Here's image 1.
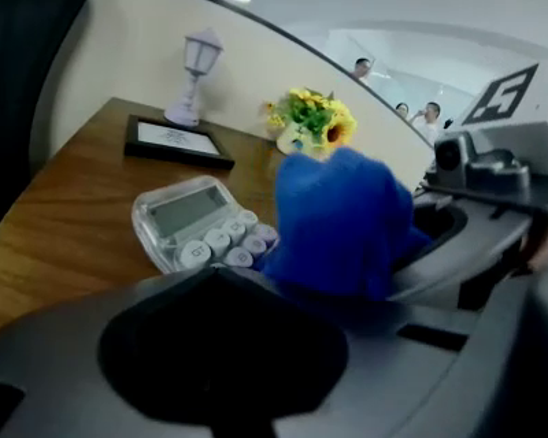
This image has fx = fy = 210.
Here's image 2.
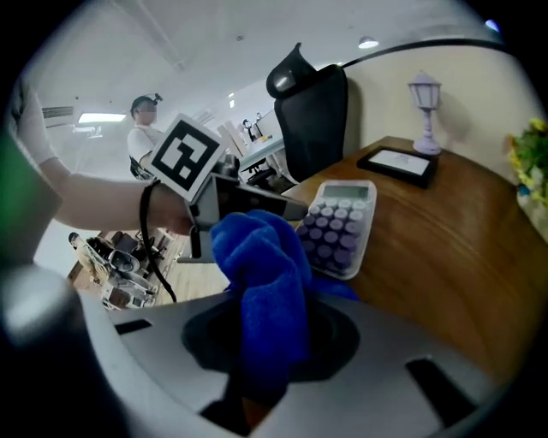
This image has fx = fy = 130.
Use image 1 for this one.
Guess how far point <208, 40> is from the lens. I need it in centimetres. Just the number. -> 25.5
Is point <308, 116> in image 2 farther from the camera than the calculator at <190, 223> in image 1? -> yes
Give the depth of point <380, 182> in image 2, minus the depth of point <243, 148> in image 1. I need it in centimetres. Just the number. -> -20.0
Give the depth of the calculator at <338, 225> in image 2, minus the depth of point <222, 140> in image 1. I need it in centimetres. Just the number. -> -23.2
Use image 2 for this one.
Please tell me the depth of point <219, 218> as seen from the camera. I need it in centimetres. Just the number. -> 11.5
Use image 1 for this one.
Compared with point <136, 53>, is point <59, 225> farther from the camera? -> no
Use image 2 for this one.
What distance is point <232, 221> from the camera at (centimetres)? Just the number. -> 9.9
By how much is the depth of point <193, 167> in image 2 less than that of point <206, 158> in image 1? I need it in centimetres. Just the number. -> 16.5
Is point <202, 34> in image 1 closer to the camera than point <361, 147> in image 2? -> yes
